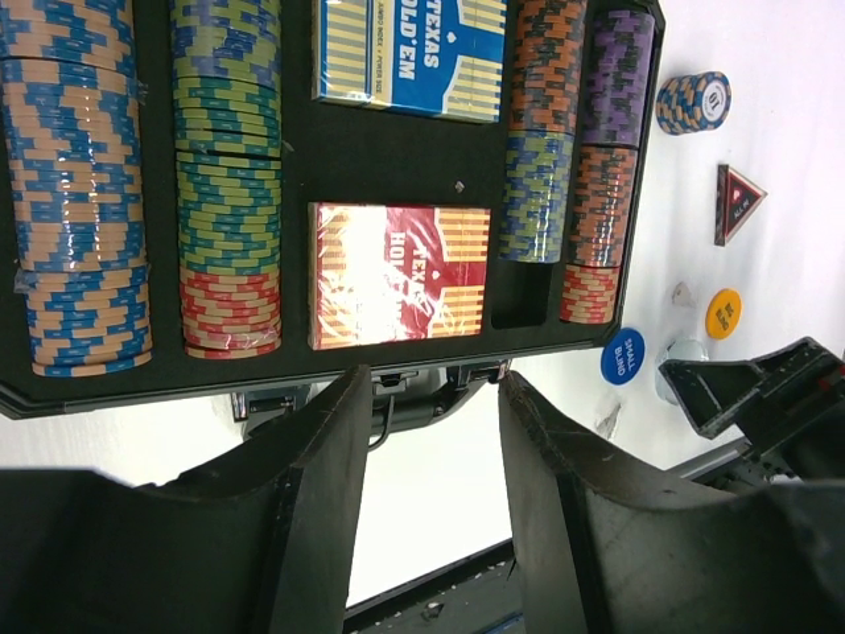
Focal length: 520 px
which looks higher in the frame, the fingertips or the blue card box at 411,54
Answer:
the blue card box at 411,54
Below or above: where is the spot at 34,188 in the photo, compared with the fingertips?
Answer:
above
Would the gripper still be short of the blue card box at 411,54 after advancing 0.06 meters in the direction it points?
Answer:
yes
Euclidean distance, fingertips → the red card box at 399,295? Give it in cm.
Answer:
10.1 centimeters
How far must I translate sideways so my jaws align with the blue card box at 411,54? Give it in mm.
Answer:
10 millimeters to the left
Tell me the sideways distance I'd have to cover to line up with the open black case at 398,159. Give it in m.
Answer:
0.017 meters to the left
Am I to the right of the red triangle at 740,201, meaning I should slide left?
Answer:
no
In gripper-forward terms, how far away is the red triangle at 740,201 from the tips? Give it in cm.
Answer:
28.9 centimeters
